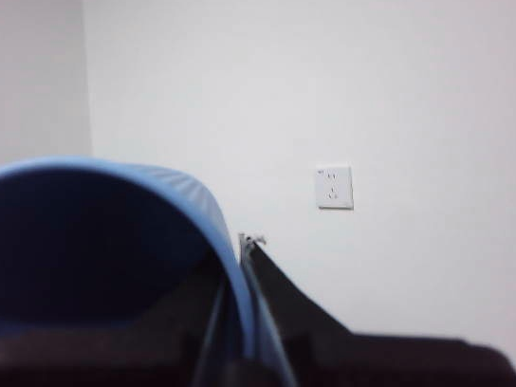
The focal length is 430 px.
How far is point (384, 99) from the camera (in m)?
0.848
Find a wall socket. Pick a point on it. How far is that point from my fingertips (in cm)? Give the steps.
Where the fingertips would meet: pixel (239, 250), depth ≈ 13.4 cm
Wall socket: pixel (332, 178), depth ≈ 92.3 cm
Forward = object depth − fingertip depth = 92.3 − 13.4 = 78.9 cm
Right of the fingertips ≈ 20.0 cm
Down from the fingertips ≈ -0.1 cm
Distance = √(forward² + right² + down²) = √(78.9² + 20.0² + (-0.1)²) = 81.4 cm
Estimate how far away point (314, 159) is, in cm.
94.6
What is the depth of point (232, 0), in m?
1.051
